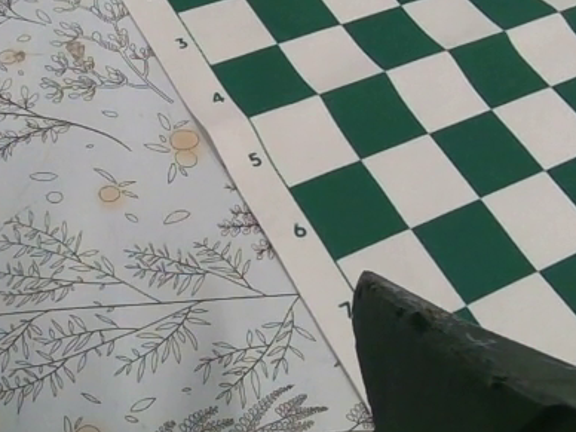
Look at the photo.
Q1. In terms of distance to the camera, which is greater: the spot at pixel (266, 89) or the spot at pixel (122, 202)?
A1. the spot at pixel (266, 89)

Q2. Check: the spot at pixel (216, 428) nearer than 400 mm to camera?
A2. yes

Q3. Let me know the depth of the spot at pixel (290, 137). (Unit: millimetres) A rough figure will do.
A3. approximately 286 mm

